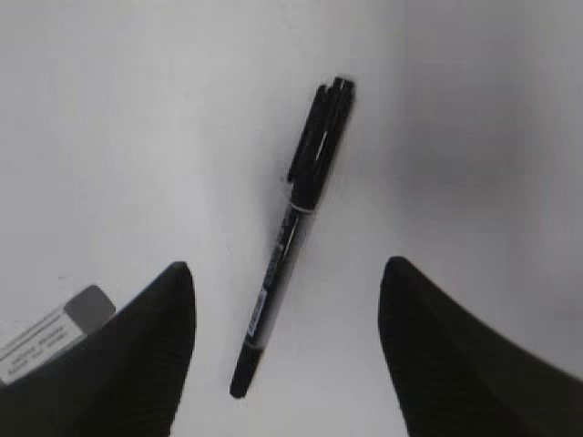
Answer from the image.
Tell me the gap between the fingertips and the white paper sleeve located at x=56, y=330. approximately 0.114 m
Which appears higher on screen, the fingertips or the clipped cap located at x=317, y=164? the clipped cap located at x=317, y=164
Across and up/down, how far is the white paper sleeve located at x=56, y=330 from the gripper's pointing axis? 0.093 m left, 0.048 m down
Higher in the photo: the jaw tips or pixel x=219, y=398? the jaw tips
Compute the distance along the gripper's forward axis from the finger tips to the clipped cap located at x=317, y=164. approximately 0.055 m
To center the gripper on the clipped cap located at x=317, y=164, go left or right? right
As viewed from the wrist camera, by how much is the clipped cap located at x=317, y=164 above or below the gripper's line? 0.018 m up
